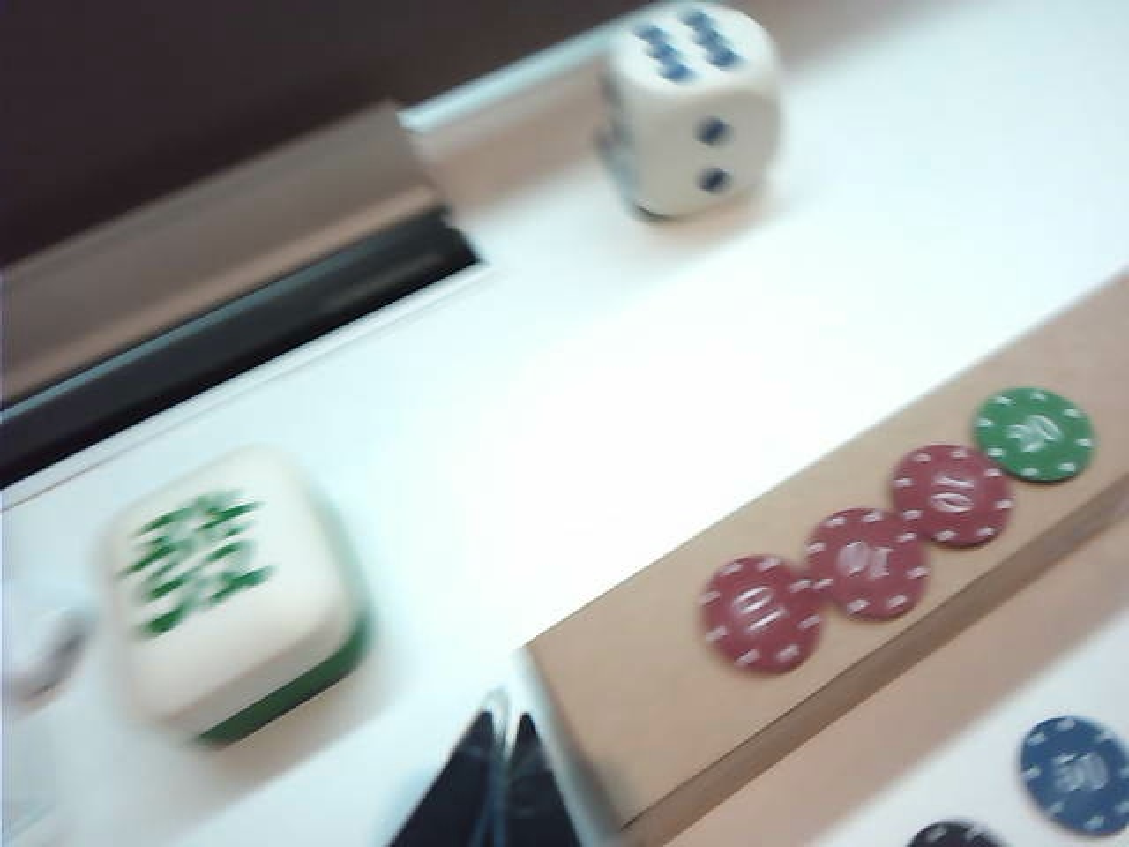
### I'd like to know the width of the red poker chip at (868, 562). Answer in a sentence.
The red poker chip at (868, 562) has a width of 3.7 centimeters.

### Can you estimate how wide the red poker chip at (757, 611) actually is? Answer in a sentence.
From the image, the width of the red poker chip at (757, 611) is estimated at 3.7 centimeters.

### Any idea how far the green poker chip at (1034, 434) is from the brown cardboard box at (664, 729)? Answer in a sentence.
The estimated distance from the brown cardboard box at (664, 729) to the green poker chip at (1034, 434) is 16.4 centimeters.

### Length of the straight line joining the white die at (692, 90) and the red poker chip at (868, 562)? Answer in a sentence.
The segment joining the white die at (692, 90) and the red poker chip at (868, 562) has a length of 25.6 centimeters.

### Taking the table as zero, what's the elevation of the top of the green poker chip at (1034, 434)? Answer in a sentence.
The top of the green poker chip at (1034, 434) is 6.9 centimeters above the table.

